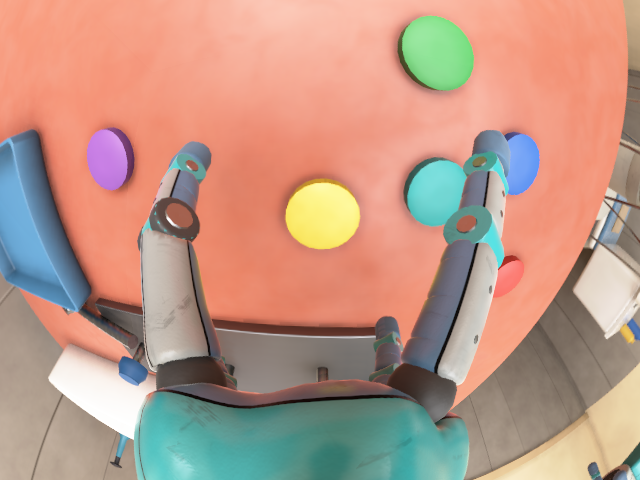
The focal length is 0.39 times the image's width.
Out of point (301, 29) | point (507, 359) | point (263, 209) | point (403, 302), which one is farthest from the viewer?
point (507, 359)

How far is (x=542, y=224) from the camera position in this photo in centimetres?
15.7

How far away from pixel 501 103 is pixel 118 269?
33.1cm

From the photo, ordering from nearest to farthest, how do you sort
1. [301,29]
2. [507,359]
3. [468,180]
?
[468,180] → [301,29] → [507,359]

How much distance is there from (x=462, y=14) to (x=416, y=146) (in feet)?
0.303

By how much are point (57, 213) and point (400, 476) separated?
28.9cm

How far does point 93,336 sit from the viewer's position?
0.252 m

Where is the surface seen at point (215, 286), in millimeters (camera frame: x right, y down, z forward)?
(-84, 37, 184)

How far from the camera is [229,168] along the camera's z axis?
5.33 inches

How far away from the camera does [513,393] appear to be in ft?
3.806

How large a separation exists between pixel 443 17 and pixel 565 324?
8.475ft

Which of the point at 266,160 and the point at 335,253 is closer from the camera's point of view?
the point at 266,160

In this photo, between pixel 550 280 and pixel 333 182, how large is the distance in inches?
10.90

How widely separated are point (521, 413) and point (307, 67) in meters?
2.119

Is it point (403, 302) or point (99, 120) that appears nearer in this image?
point (99, 120)

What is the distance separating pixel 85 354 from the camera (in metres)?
0.271

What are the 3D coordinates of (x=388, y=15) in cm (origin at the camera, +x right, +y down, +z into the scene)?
(3.6, -11.8, 8.9)

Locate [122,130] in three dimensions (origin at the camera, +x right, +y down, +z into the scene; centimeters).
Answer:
(-13.0, -7.2, 11.5)

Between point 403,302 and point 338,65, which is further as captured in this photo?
point 403,302

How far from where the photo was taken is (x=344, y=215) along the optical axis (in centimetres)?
14.2

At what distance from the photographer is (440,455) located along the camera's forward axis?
28 mm

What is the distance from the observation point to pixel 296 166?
136 mm

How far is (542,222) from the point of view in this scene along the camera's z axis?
0.511ft
